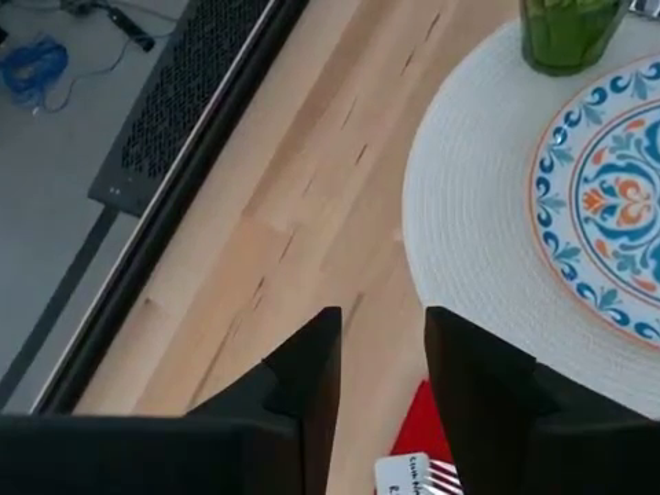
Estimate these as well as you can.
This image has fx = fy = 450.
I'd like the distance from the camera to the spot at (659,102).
29.6 centimetres

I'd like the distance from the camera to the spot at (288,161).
39.4 centimetres

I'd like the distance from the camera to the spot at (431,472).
27.5 centimetres

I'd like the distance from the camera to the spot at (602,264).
28.0 centimetres

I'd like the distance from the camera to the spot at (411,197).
34.3 centimetres

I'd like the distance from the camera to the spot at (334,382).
8.7 centimetres

